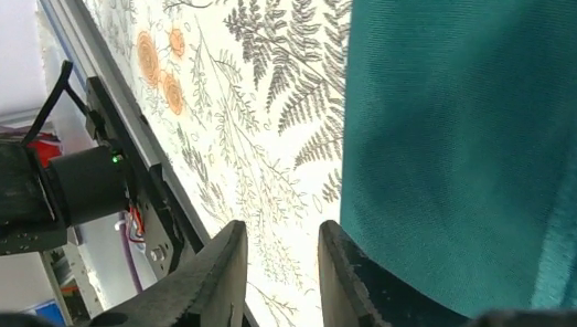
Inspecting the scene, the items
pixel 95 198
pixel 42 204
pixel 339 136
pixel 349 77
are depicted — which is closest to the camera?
pixel 349 77

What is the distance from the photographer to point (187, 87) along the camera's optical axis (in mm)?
298

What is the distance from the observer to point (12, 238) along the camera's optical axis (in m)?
0.352

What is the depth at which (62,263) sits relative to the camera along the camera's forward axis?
2281 millimetres

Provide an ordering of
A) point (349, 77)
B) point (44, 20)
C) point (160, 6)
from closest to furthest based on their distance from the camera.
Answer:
1. point (349, 77)
2. point (160, 6)
3. point (44, 20)

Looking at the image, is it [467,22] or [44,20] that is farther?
[44,20]

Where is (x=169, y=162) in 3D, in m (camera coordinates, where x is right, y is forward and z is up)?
(-0.090, 0.360, 0.000)

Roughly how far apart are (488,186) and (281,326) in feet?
0.590

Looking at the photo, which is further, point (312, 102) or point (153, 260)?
point (153, 260)

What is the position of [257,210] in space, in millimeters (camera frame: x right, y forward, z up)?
(-17, 265, -26)

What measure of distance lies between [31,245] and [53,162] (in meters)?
0.069

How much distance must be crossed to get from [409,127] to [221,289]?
87 millimetres

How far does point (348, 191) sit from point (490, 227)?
0.184 ft

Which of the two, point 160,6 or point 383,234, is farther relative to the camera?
point 160,6

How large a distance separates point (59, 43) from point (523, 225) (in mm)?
538

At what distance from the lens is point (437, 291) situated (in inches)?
6.41

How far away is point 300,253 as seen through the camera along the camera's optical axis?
0.788 feet

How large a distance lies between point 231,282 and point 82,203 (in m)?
0.332

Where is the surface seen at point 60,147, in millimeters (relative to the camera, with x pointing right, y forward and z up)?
(-347, 718, 24)

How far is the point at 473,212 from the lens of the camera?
0.469ft

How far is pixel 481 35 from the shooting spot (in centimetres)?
12.4

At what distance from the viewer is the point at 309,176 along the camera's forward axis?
8.49 inches

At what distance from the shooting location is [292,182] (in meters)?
0.229
